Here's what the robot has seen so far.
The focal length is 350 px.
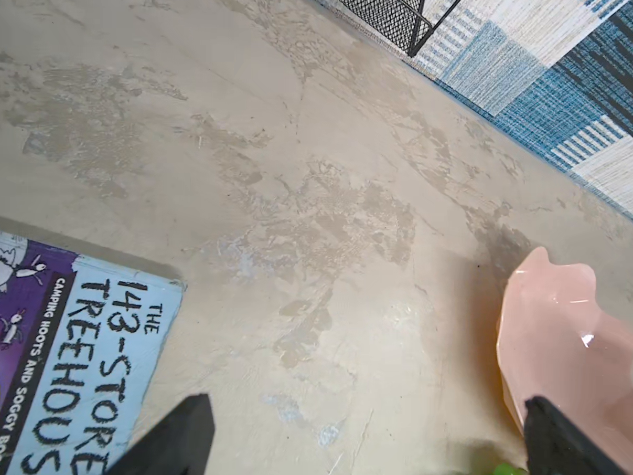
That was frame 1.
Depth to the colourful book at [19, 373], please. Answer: Roughly 21.9 centimetres.
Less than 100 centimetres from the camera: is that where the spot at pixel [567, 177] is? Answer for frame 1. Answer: Yes.
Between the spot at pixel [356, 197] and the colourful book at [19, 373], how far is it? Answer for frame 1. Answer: Roughly 28.3 centimetres.
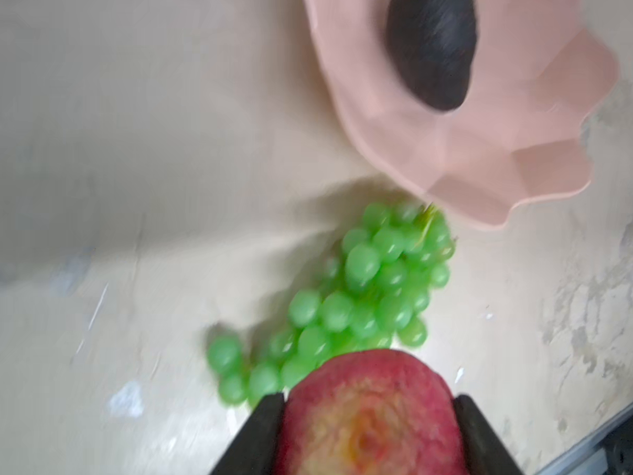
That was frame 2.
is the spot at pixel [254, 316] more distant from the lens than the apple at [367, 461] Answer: Yes.
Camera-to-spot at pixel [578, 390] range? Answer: Roughly 31.7 centimetres.
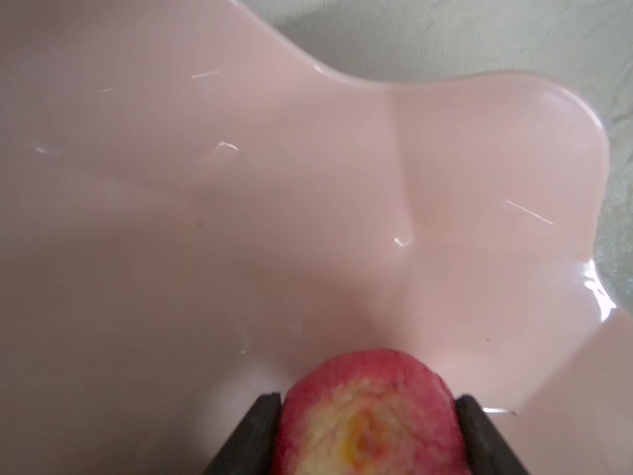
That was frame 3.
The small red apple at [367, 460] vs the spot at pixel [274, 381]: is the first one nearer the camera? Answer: Yes.
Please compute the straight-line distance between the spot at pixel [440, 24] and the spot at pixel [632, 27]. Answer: Roughly 10.4 centimetres.
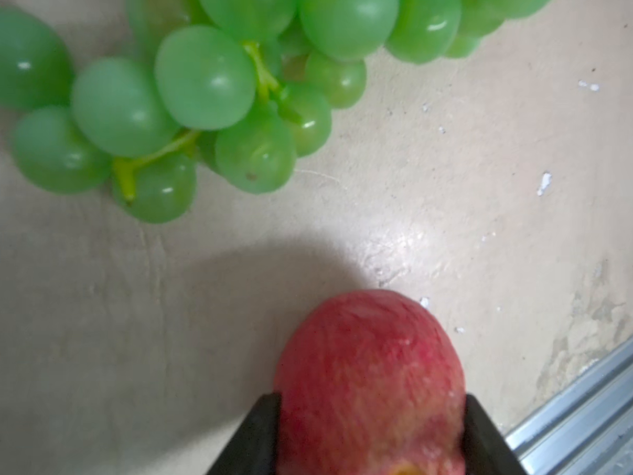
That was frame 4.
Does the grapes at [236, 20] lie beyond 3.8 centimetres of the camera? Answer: Yes.
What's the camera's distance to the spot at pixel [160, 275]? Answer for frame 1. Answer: Roughly 28.5 centimetres.
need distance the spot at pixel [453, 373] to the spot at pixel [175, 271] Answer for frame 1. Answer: Roughly 27.7 centimetres.
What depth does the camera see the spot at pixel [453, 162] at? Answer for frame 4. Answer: Roughly 13.2 centimetres.
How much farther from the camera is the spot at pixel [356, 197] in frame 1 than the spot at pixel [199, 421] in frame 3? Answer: 25.6 centimetres.
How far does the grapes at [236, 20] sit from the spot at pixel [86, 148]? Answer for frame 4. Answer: Roughly 4.2 centimetres.
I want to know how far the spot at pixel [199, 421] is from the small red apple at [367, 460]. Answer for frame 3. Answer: Roughly 7.1 centimetres.
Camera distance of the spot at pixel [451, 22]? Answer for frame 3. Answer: Roughly 13.4 centimetres.
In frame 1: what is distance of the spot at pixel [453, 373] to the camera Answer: Roughly 35.4 centimetres.
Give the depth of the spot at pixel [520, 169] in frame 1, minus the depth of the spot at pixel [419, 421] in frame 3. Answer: 46.2 centimetres.
